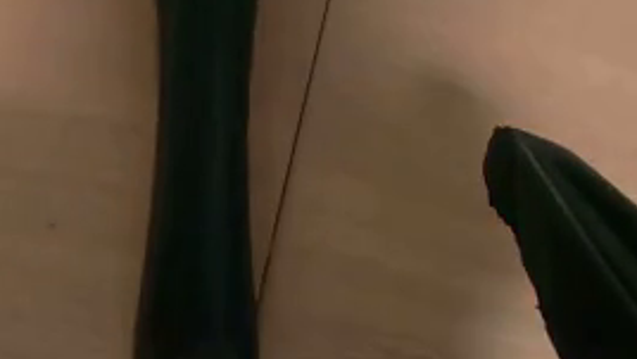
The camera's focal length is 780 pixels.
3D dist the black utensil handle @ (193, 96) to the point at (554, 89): 89 mm
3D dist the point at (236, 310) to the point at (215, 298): 5 mm
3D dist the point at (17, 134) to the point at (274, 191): 57 mm
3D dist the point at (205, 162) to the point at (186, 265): 21 mm
